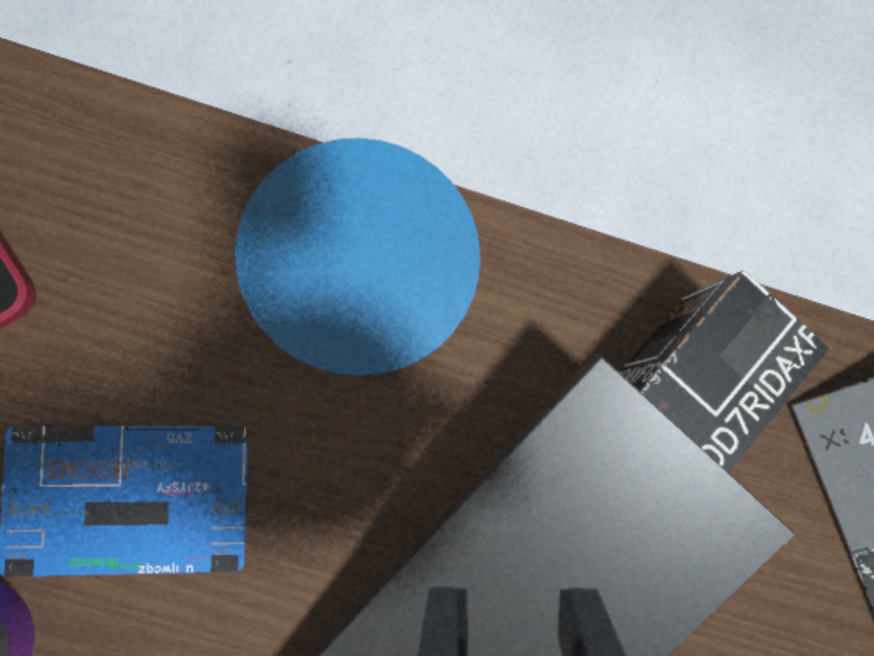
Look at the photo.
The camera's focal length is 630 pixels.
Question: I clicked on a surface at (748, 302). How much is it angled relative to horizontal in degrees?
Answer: 0

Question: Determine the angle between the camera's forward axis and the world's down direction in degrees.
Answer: 9

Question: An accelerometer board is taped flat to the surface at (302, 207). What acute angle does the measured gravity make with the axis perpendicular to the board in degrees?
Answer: 0

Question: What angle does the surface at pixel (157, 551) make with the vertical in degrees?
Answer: 90

